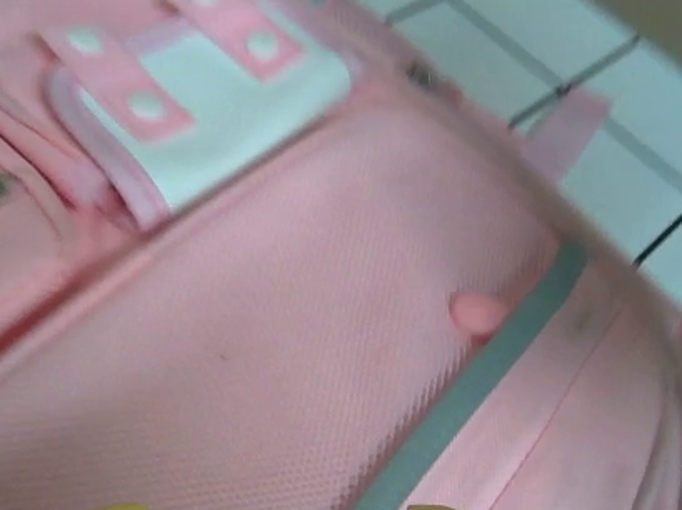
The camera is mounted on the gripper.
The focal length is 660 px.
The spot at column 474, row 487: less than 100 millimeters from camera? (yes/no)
No

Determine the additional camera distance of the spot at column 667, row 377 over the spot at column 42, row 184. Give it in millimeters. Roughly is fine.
33 millimeters

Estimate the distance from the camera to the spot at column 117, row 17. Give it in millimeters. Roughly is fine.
242 millimeters

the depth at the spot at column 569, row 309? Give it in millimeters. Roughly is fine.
217 millimeters

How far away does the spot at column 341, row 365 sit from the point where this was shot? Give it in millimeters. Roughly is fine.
189 millimeters

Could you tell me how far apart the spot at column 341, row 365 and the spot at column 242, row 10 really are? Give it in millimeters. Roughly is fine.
153 millimeters

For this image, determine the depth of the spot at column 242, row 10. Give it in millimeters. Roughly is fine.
263 millimeters

